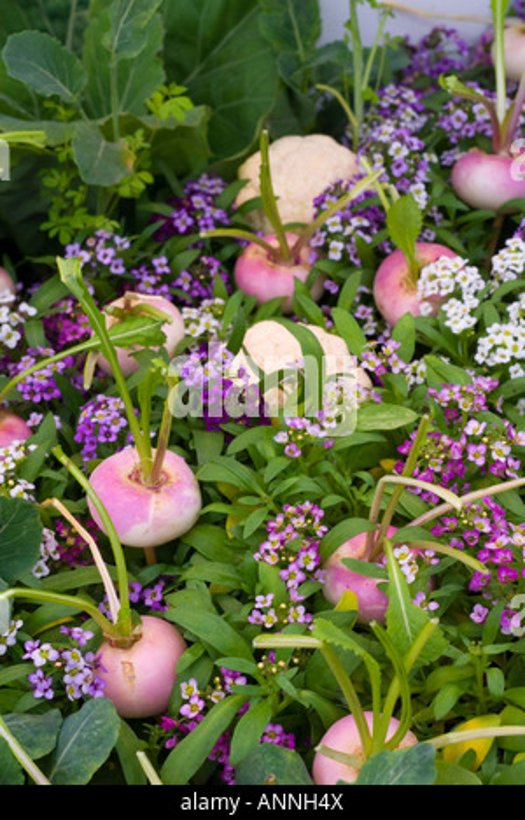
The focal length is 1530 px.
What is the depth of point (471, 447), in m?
0.87
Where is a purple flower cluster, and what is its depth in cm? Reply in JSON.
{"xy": [291, 563], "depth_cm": 86.0}
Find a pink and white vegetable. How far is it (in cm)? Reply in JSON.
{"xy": [146, 500], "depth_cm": 86.3}
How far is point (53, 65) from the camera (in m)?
1.04
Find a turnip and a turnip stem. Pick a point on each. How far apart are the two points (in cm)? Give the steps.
Turnip: pixel (139, 470), depth ≈ 88.3 cm
Turnip stem: pixel (105, 524), depth ≈ 82.7 cm
Offset in the image plane ≈ 3.0 cm
Depth offset = 88.3 − 82.7 = 5.6 cm
Straight-line distance = √(offset in the image plane² + depth offset²) = √(3.0² + 5.6²) = 6.4 cm
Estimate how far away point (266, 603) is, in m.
0.84
